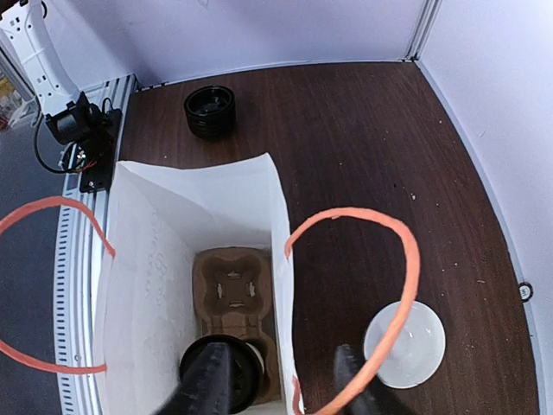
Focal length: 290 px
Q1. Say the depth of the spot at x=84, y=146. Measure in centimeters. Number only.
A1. 45.8

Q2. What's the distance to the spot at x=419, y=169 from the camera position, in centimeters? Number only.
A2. 50.2

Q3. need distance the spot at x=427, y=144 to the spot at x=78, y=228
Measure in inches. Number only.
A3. 26.9

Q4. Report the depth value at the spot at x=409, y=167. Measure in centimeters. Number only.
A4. 50.2

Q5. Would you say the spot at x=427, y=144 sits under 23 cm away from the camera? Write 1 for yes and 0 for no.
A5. 0

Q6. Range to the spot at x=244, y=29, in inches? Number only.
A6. 22.1

